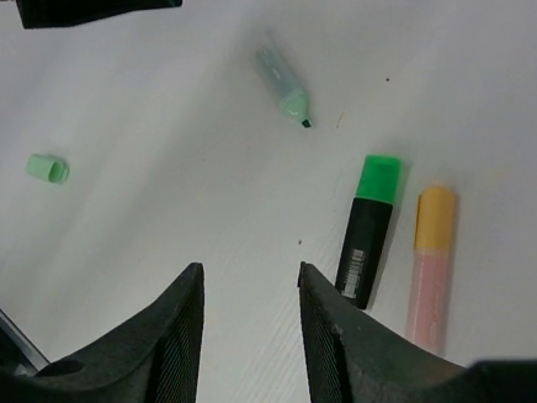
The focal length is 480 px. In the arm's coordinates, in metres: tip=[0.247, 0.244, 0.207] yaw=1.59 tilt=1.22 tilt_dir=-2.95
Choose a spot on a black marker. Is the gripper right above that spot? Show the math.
Black marker: pixel (375, 197)
Where the gripper would land: (380, 321)
Gap right in the picture ≈ 0.007 m
Gap up in the picture ≈ 0.080 m
Picture right, in the arm's axes = (cos(yaw), sin(yaw)) = (cos(1.59), sin(1.59)) = (-0.019, 1.000)
Picture up, in the arm's axes = (-sin(yaw), cos(yaw)) = (-1.000, -0.019)
Move = gap right · picture right + gap up · picture up = 0.007 · (-0.019, 1.000) + 0.080 · (-1.000, -0.019) = (-0.080, 0.005) m
Target = tip + move = (0.247, 0.244) + (-0.080, 0.005) = (0.167, 0.249) m
Length of the move = √((-0.080)² + 0.005²) = 0.080 m
Lined up (within 0.02 m)? 0.080 ≥ 0.02, so no
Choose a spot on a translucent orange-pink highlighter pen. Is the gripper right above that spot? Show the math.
Translucent orange-pink highlighter pen: pixel (437, 200)
Where the gripper would land: (380, 321)
Gap right in the picture ≈ 0.046 m
Gap up in the picture ≈ 0.071 m
Picture right, in the arm's axes = (cos(yaw), sin(yaw)) = (cos(1.59), sin(1.59)) = (-0.019, 1.000)
Picture up, in the arm's axes = (-sin(yaw), cos(yaw)) = (-1.000, -0.019)
Move = gap right · picture right + gap up · picture up = 0.046 · (-0.019, 1.000) + 0.071 · (-1.000, -0.019) = (-0.072, 0.045) m
Target = tip + move = (0.247, 0.244) + (-0.072, 0.045) = (0.175, 0.289) m
Length of the move = √((-0.072)² + 0.045²) = 0.085 m
Lined up (within 0.02 m)? 0.085 ≥ 0.02, so no
